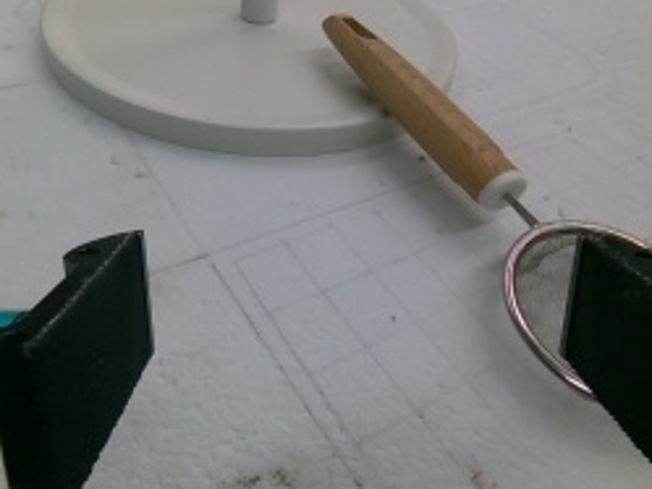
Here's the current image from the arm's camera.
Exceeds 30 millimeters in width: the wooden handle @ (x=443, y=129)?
No
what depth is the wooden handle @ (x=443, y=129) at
Roughly 8 inches
